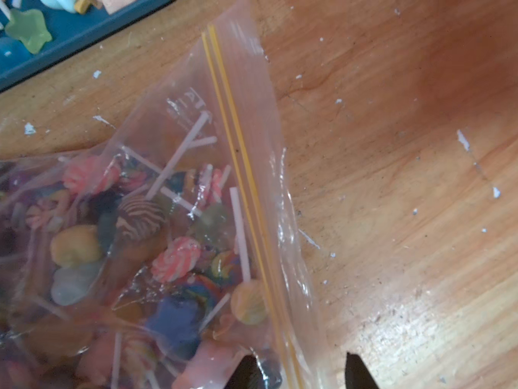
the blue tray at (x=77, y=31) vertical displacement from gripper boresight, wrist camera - up: 11.3 cm
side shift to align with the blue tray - left: 12.6 cm
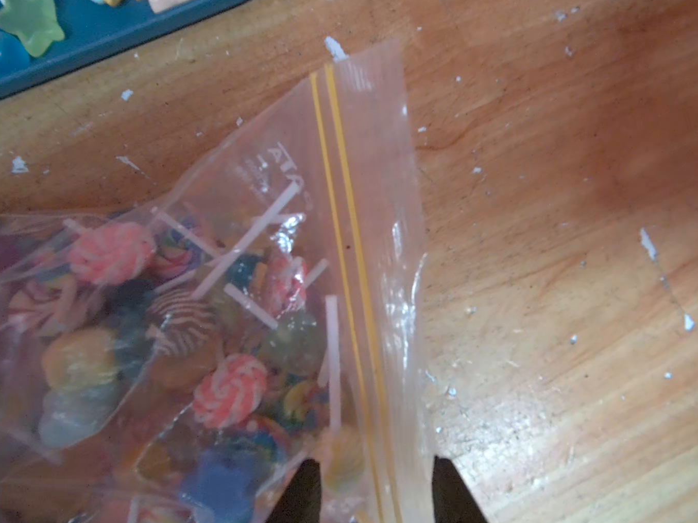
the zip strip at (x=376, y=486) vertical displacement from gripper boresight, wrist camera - down: 3.9 cm
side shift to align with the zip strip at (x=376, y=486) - right: 0.2 cm
